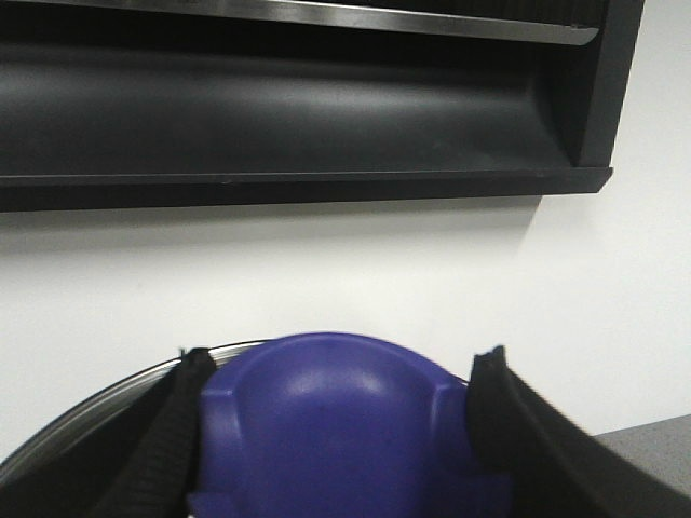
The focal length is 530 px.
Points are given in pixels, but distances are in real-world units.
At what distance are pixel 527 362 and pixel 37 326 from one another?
17.87 inches

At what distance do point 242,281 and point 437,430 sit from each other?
0.346 metres

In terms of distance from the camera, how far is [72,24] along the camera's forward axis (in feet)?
1.107

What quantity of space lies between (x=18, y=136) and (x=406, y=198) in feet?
0.838

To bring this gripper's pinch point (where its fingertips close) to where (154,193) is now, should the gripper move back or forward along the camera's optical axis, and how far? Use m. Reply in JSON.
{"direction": "forward", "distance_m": 0.219}

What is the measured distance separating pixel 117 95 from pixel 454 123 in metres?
0.247

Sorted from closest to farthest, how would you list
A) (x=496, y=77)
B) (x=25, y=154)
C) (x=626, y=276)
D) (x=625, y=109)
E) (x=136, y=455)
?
(x=136, y=455)
(x=25, y=154)
(x=496, y=77)
(x=625, y=109)
(x=626, y=276)

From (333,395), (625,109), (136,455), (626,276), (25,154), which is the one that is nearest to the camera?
(136,455)

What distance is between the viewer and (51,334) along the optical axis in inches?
15.59

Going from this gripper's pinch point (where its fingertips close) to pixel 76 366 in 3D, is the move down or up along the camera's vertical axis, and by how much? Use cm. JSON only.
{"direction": "down", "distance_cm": 6.5}

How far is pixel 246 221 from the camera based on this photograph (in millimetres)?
428

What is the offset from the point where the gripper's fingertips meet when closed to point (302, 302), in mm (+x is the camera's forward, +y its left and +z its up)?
(343, 37, -23)

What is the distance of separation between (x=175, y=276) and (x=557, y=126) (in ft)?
1.108

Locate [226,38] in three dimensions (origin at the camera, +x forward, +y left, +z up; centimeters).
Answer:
(37.0, 8.3, 13.8)

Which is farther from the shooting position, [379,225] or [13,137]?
[379,225]

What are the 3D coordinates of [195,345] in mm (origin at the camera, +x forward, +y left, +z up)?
(436, 123, -88)

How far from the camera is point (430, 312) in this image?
507 millimetres

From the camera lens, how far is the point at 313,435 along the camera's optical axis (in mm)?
107

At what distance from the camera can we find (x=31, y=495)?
2.42 inches

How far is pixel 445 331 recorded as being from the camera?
0.518 m

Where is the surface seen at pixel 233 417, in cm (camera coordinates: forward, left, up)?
(9.8, 2.1, -3.3)

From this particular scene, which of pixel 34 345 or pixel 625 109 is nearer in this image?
pixel 34 345

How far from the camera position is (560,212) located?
0.532 meters

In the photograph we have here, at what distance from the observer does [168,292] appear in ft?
1.375

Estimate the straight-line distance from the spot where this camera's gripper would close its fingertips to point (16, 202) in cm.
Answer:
28.0

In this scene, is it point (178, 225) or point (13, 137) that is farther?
point (178, 225)

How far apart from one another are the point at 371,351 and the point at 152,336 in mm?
348
